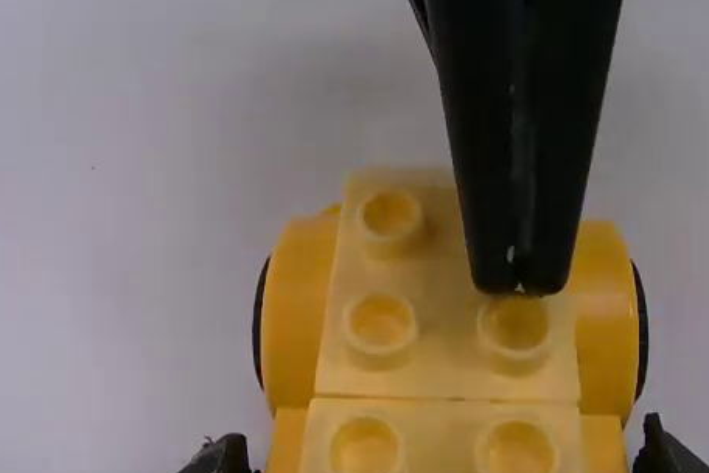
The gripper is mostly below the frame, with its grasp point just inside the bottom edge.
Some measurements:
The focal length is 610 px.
**How far am I from the yellow chassis at pixel (447, 422), measured at the fingertips?
1: 2 cm
2: 1 cm
3: 3 cm**
3

